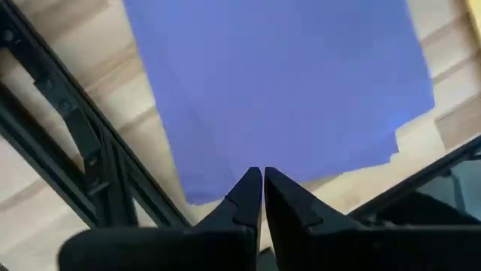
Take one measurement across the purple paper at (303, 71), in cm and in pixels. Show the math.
Physical size ~ 28.0 cm
Endpoints: (157, 103), (419, 46)
Apparent size = sqrt((419 - 157)**2 + (103 - 46)**2) = 268 px
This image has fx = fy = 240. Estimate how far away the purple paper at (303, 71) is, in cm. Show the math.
Distance = focal length * physical size / apparent size = 240 * 28.0 / 268 = 25.1 cm
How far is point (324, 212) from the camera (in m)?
0.065
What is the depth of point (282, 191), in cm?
7.9
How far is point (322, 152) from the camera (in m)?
0.277
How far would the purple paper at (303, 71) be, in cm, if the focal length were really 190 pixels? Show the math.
Distance = focal length * physical size / apparent size = 190 * 28.0 / 268 = 19.9 cm
